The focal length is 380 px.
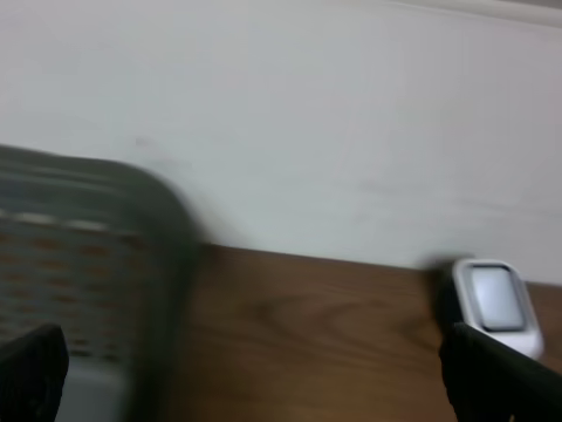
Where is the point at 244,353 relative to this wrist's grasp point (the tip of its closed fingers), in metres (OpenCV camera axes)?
(-0.037, 0.139, 0.363)

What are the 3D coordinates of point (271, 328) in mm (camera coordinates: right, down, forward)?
(-14, 151, 487)

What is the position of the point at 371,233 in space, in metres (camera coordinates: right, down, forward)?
(0.119, 0.030, 0.518)

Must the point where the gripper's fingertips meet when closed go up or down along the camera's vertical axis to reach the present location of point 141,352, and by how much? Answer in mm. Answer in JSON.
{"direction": "down", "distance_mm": 98}

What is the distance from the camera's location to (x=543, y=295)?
24.18 inches

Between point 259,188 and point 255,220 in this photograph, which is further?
point 255,220

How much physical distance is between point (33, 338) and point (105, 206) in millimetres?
167

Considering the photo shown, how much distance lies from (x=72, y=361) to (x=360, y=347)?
0.338 metres

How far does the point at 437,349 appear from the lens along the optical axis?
51.3 cm

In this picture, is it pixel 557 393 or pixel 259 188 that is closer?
pixel 557 393

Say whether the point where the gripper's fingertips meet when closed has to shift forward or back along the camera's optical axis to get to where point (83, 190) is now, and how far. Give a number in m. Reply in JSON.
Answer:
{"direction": "forward", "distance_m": 0.135}

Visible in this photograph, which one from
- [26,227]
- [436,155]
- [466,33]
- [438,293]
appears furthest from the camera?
[438,293]

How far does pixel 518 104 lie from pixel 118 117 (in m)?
0.402

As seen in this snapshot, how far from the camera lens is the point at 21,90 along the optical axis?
0.370 meters

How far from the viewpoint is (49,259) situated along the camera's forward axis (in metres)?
0.271

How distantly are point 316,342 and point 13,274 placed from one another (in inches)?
13.67

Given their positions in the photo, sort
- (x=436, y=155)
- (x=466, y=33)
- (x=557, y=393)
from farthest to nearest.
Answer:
(x=436, y=155) > (x=466, y=33) > (x=557, y=393)

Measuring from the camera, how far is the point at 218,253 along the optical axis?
1.815ft

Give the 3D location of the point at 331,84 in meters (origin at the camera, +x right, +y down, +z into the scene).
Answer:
(0.048, -0.121, 0.369)

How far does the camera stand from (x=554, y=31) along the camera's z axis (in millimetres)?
345

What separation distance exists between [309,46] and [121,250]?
23.9 cm

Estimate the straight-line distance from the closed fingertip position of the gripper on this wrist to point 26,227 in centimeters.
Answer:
23.0

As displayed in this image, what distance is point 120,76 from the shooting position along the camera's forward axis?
362 millimetres

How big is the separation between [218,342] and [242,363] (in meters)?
0.039

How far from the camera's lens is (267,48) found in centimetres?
34.6

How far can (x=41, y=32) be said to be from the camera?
0.329 meters

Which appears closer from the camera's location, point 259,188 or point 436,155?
point 436,155
